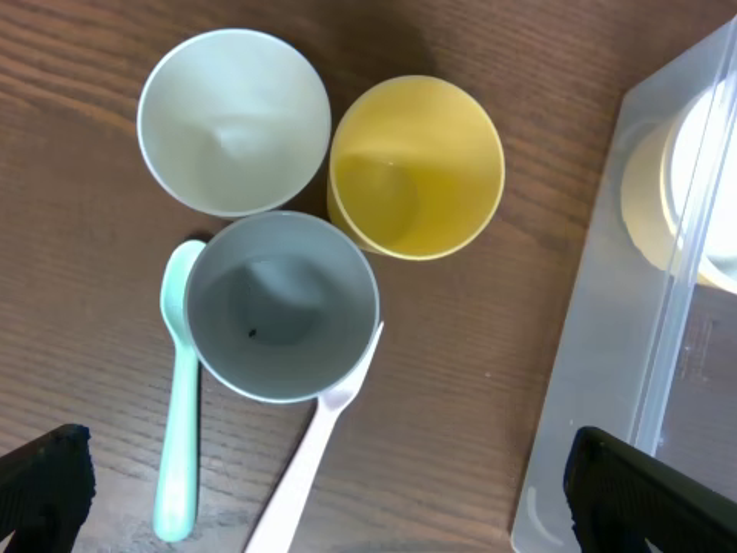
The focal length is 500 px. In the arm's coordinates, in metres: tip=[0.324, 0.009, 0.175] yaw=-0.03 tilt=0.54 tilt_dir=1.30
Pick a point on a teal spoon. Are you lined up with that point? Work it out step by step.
Teal spoon: pixel (174, 512)
Where the gripper would land: (280, 371)
Gap right in the picture ≈ -0.053 m
Gap up in the picture ≈ -0.082 m
Picture right, in the arm's axes = (cos(yaw), sin(yaw)) = (cos(-0.03), sin(-0.03)) = (1.000, -0.030)
Picture up, in the arm's axes = (-sin(yaw), cos(yaw)) = (0.030, 1.000)
Move = gap right · picture right + gap up · picture up = -0.053 · (1.000, -0.030) + (-0.082) · (0.030, 1.000) = (-0.055, -0.080) m
Target = tip + move = (0.324, 0.009) + (-0.055, -0.080) = (0.269, -0.071) m
Length of the move = √((-0.055)² + (-0.080)²) = 0.097 m
Lined up (within 0.02 m)? 0.097 ≥ 0.02, so no
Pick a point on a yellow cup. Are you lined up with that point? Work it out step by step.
Yellow cup: pixel (416, 154)
Where the gripper would land: (280, 371)
Gap right in the picture ≈ 0.076 m
Gap up in the picture ≈ 0.113 m
Picture right, in the arm's axes = (cos(yaw), sin(yaw)) = (cos(-0.03), sin(-0.03)) = (1.000, -0.030)
Picture up, in the arm's axes = (-sin(yaw), cos(yaw)) = (0.030, 1.000)
Move = gap right · picture right + gap up · picture up = 0.076 · (1.000, -0.030) + 0.113 · (0.030, 1.000) = (0.079, 0.111) m
Target = tip + move = (0.324, 0.009) + (0.079, 0.111) = (0.403, 0.120) m
Length of the move = √(0.079² + 0.111²) = 0.136 m
Lined up (within 0.02 m)? 0.136 ≥ 0.02, so no
